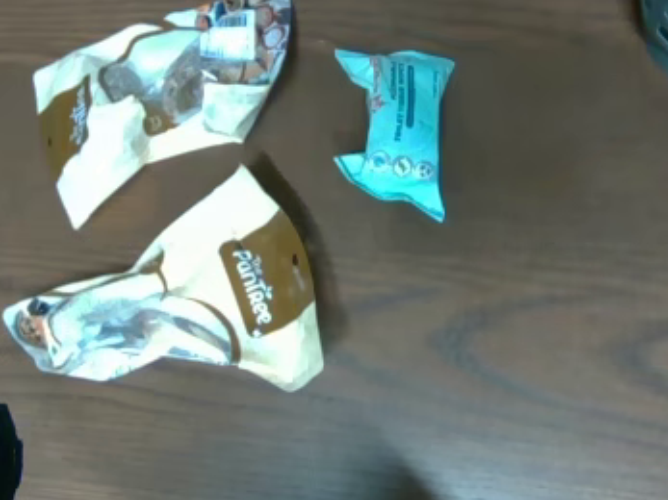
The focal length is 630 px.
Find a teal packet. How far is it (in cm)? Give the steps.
Pixel: (395, 170)
Endpoints: (385, 201), (394, 55)
Span in the image = sqrt((394 - 385)**2 + (201 - 55)**2) = 146 px
Physical span ~ 10.2 cm
Depth = focal length * physical span / span in the image = 630 * 10.2 / 146 = 44.0 cm
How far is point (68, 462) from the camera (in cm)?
44.4
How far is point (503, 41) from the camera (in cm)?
45.8
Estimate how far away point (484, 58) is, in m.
0.46
